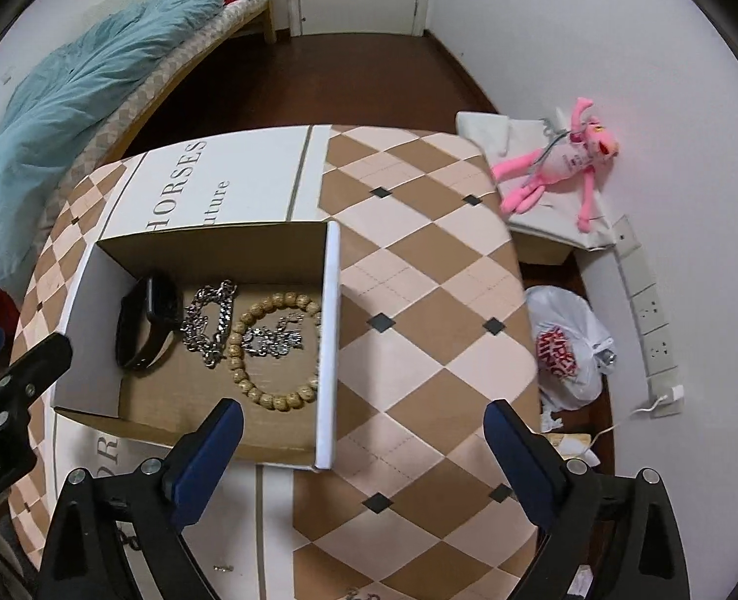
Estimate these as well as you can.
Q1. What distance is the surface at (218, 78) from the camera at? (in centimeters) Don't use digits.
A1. One hundred eighteen centimetres

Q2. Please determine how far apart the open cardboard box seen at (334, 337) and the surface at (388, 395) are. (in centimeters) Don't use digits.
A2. Eight centimetres

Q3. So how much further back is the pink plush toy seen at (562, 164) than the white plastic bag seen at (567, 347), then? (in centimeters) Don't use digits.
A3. Eight centimetres

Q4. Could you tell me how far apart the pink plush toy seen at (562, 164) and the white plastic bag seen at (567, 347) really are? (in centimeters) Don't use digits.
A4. Forty-two centimetres

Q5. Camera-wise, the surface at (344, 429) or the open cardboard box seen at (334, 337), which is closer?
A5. The open cardboard box seen at (334, 337)

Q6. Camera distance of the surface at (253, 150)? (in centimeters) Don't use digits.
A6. Twenty-eight centimetres

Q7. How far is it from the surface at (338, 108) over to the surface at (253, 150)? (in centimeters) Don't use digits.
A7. Ninety-seven centimetres

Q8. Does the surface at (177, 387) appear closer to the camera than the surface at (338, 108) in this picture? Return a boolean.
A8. True

